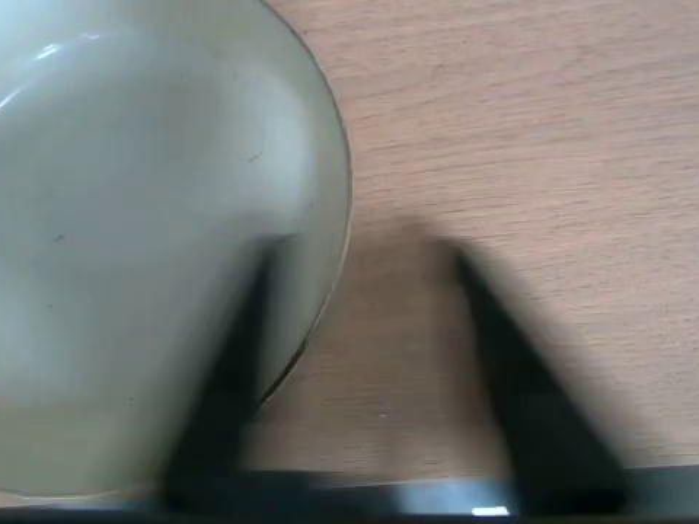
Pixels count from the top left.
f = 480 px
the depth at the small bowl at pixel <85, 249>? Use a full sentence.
The picture puts the small bowl at pixel <85, 249> at a depth of 0.176 m.
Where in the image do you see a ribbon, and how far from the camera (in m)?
I don't see a ribbon.
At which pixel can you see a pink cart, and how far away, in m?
I'd need a view that shows the pink cart, and this one doesn't.
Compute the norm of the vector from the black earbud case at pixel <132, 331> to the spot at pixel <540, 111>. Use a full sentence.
I don't see a black earbud case.
